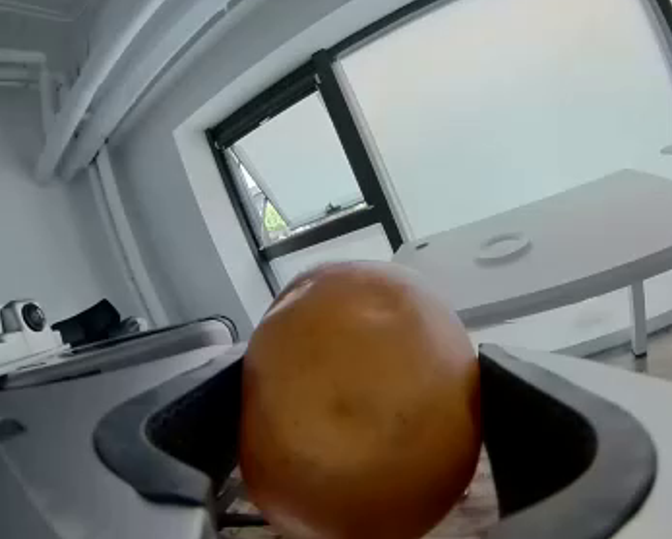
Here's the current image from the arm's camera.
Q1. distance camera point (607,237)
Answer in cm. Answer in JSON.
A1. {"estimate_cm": 46.3}

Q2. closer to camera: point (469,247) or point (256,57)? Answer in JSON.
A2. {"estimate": "point (469,247)"}

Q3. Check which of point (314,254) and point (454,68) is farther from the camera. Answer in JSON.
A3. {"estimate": "point (314,254)"}

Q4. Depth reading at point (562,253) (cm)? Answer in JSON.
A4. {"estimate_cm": 51.6}

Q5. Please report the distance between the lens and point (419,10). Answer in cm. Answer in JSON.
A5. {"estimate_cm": 96.3}

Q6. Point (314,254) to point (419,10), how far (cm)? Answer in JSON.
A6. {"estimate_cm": 142.7}

